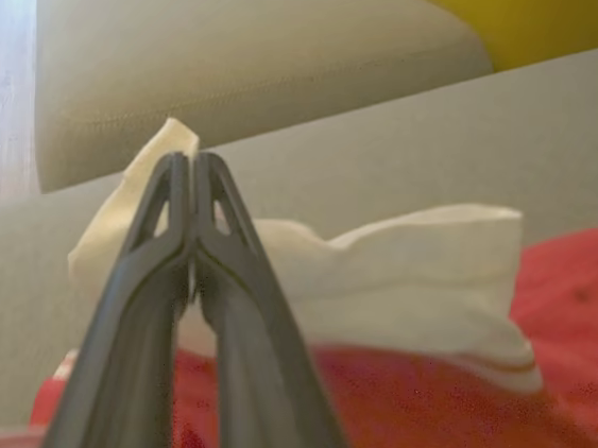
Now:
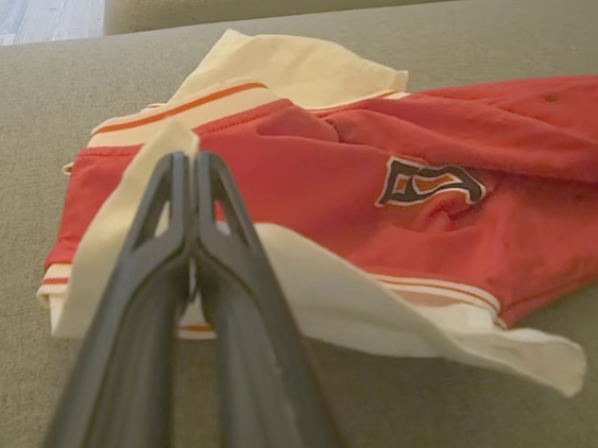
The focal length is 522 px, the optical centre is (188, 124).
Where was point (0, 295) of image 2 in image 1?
out of view
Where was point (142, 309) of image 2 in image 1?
on the gripper
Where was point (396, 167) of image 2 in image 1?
out of view
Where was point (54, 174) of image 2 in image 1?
out of view
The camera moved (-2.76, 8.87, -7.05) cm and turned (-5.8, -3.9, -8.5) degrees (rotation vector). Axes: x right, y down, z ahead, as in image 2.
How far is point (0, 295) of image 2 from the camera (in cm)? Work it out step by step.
Same point in image 1: out of view, so can't triangulate
Estimated depth ≈ 22.9 cm
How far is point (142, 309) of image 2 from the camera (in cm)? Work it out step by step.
Same point in image 1: it moves with the camera, so can't triangulate
Estimated depth ≈ 7.3 cm
